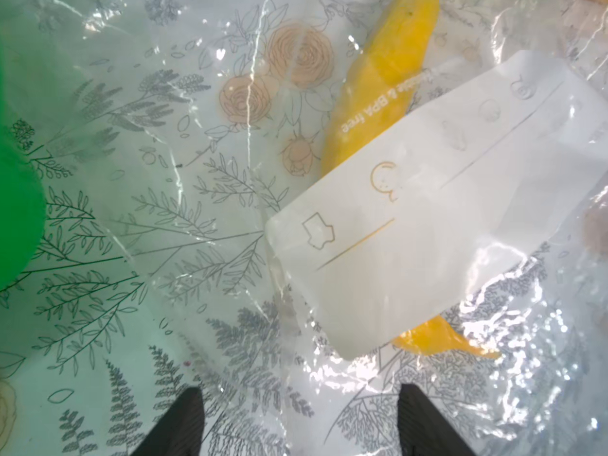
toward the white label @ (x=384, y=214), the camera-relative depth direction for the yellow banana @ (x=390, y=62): closer
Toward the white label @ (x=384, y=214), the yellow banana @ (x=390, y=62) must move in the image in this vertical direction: down.
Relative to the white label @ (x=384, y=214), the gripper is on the left.
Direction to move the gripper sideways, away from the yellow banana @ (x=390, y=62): left.
